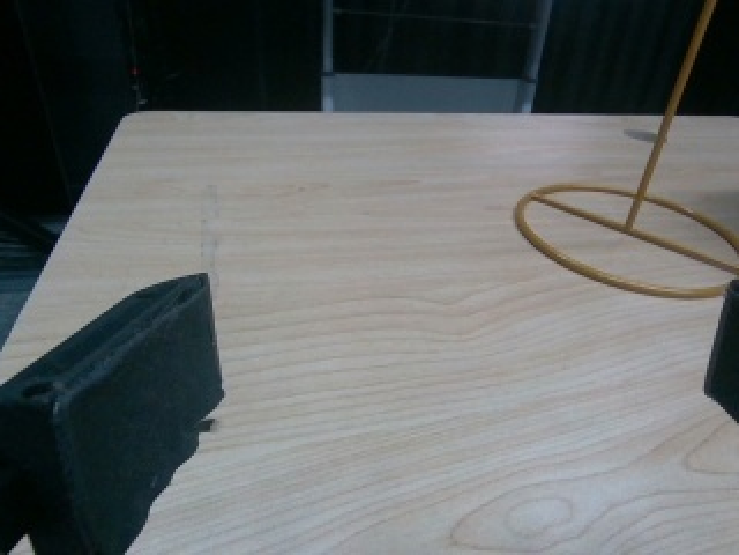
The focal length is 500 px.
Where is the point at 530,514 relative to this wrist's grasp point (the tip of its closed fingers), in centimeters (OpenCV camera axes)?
(3.4, 7.2, 5.2)

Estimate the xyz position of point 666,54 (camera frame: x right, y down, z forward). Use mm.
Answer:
(1346, -1013, 2147)

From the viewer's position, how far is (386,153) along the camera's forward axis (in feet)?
1.497

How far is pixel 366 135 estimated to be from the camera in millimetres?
500

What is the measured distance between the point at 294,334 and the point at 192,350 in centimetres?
15.9

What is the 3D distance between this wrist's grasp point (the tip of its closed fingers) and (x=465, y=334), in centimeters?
13.6

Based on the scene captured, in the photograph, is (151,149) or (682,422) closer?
(682,422)

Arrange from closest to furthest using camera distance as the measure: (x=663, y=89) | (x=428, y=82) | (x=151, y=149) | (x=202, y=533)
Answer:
(x=202, y=533)
(x=151, y=149)
(x=428, y=82)
(x=663, y=89)

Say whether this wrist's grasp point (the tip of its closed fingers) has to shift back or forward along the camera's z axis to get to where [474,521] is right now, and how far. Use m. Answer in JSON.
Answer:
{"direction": "forward", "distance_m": 0.050}

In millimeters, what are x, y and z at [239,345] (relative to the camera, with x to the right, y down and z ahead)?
(-58, 31, 233)

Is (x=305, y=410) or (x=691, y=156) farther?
(x=691, y=156)

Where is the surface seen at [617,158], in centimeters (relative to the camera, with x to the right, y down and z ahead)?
(25.3, -12.1, 48.8)

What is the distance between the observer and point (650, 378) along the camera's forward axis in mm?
221

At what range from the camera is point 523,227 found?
1.098ft

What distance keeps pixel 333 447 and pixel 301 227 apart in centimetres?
17.4

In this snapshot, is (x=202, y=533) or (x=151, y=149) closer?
(x=202, y=533)

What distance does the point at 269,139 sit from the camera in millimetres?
470

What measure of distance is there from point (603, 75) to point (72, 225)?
8.075 feet

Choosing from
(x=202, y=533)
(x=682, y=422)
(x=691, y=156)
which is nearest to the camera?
(x=202, y=533)

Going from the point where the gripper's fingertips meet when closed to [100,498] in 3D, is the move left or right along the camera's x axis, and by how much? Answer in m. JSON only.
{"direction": "left", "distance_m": 0.052}

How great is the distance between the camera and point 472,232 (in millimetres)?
334

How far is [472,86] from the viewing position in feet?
5.979

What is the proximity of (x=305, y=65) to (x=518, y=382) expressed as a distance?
165.9 cm

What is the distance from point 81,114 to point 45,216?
26.9cm

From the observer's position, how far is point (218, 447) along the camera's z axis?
7.32 inches

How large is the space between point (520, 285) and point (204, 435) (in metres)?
0.182

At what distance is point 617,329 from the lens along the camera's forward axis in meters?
0.250
